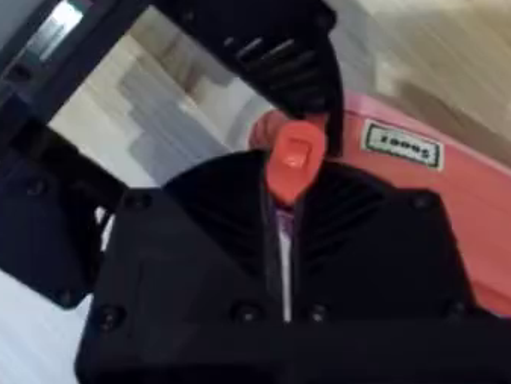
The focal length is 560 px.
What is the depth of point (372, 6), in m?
0.304
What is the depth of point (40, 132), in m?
0.185
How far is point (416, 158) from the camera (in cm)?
22.7
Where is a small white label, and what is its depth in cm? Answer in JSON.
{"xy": [385, 140], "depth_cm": 22.8}
